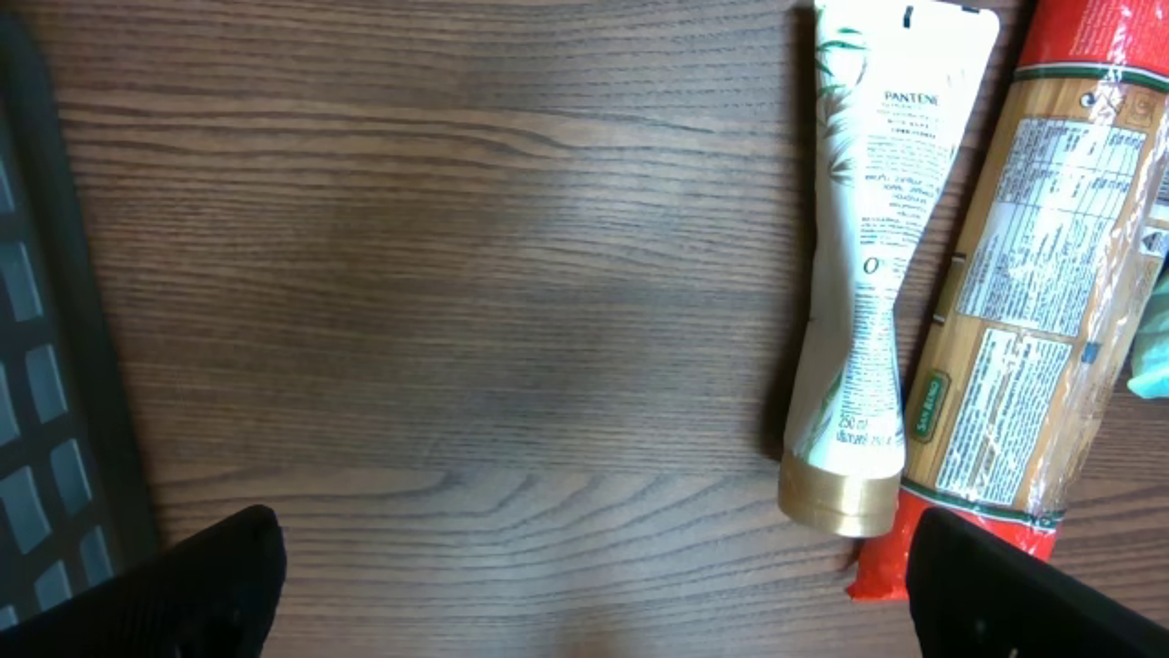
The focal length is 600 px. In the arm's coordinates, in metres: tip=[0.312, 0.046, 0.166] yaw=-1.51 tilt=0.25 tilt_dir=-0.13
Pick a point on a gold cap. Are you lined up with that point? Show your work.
Gold cap: at (842, 503)
Spot straight below the gripper: (566, 323)
Offset right in the image ≈ 0.109 m
Offset up in the image ≈ -0.063 m
Image right, in the arm's axes = (cos(yaw), sin(yaw)) = (cos(-1.51), sin(-1.51)) = (0.061, -0.998)
Image up, in the arm's axes = (-sin(yaw), cos(yaw)) = (0.998, 0.061)
Move = offset right * image right + offset up * image up = 0.109 * (0.061, -0.998) + (-0.063) * (0.998, 0.061) = (-0.056, -0.113) m
Goal = tip + move = (0.312, 0.046) + (-0.056, -0.113) = (0.256, -0.067) m
Distance to move = sqrt((-0.056)^2 + (-0.113)^2) = 0.126 m
Lined up (within 0.02 m)? 0.126 >= 0.02, so no
